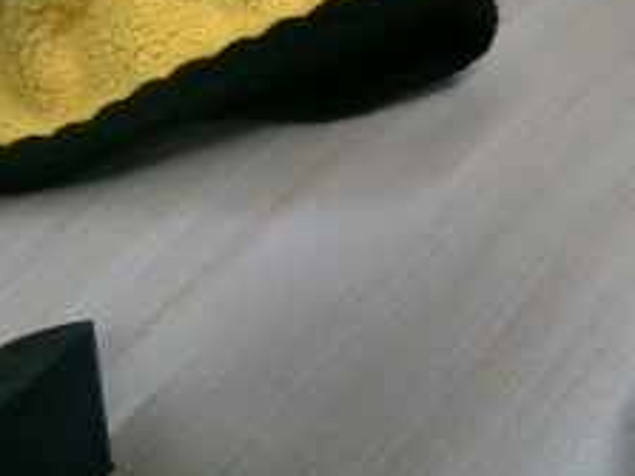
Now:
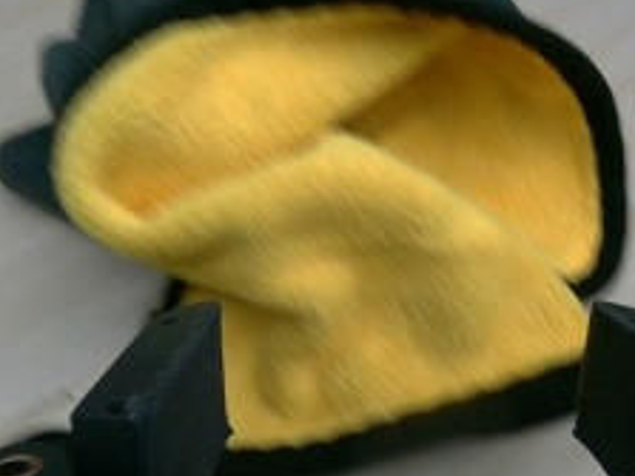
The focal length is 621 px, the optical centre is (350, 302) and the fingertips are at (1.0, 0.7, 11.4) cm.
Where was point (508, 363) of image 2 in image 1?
out of view
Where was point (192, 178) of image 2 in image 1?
out of view
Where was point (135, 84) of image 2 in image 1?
out of view
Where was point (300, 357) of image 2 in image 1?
[52, 27]
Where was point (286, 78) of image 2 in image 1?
out of view
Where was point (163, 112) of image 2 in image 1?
out of view
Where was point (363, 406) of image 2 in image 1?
[136, 73]
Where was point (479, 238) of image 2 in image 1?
out of view
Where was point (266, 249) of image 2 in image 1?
out of view
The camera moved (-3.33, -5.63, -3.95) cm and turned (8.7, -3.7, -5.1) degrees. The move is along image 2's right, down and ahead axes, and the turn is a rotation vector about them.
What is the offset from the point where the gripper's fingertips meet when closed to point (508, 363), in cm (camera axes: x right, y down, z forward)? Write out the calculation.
Same point in image 1: out of view, so can't triangulate
Depth by eye ≈ 16.6 cm
Right of the camera = (x − centre x) × depth / focal length = (508 − 350) × 16.6 / 621 = 4.2 cm
Down from the camera = (y − centre y) × depth / focal length = (363 − 302) × 16.6 / 621 = 1.6 cm
From the fingertips = (right, down, depth) − fingertips = (4.2, 1.6, 16.6) − (1.0, 0.7, 11.4) = (3.2, 0.9, 5.2) cm
Would closing now pinch that exact spot? no
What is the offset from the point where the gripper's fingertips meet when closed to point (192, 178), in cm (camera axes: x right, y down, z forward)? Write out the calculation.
Same point in image 1: out of view, so can't triangulate
Depth by eye ≈ 16.4 cm
Right of the camera = (x − centre x) × depth / focal length = (192 − 350) × 16.4 / 621 = -4.2 cm
Down from the camera = (y − centre y) × depth / focal length = (178 − 302) × 16.4 / 621 = -3.3 cm
From the fingertips = (right, down, depth) − fingertips = (-4.2, -3.3, 16.4) − (1.0, 0.7, 11.4) = (-5.2, -4.0, 5.0) cm
Would closing now pinch that exact spot? no
